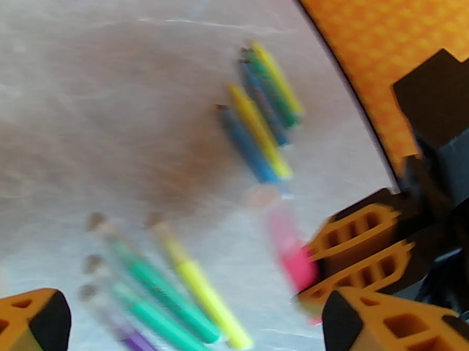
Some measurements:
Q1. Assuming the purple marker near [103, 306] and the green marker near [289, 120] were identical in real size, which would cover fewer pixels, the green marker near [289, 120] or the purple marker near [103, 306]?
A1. the green marker

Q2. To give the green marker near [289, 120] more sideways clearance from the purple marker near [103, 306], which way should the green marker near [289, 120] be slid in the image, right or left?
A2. right

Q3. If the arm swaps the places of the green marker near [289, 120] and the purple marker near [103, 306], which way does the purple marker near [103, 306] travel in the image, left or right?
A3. right

